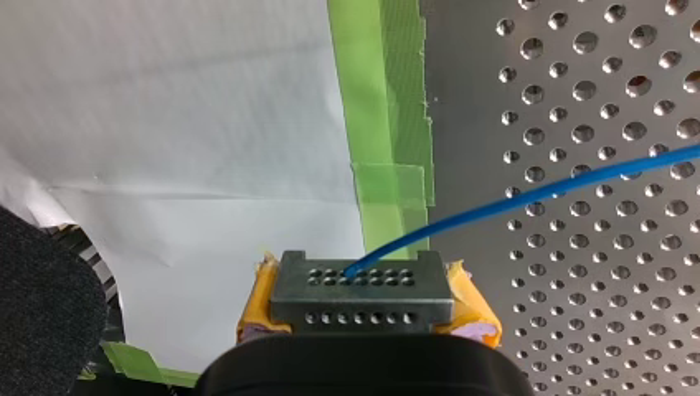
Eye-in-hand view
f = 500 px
(1) How far are the point at x=621, y=353 and the point at x=294, y=175 from each other?
A) 10.1 cm
B) 21.6 cm
Solution: B) 21.6 cm
(2) How far away from the viewer does the point at x=621, y=353 sit?
A) 62.6 cm
B) 28.9 cm
Solution: B) 28.9 cm
(3) Compute the norm of the vector from the point at x=311, y=170 to the point at x=144, y=363.
A) 16.8 cm
B) 32.3 cm
Solution: B) 32.3 cm
